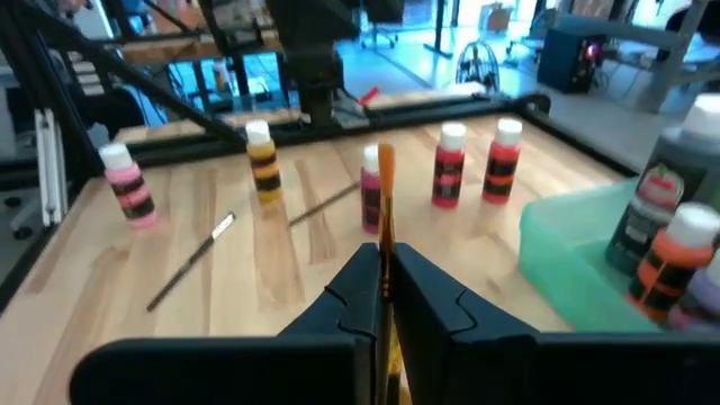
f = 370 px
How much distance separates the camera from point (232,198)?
48.5 centimetres.
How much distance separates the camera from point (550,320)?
31.1 centimetres.
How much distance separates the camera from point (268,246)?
40.1 centimetres.
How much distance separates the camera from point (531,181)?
49.3 centimetres.
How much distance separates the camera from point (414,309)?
7.9 centimetres.
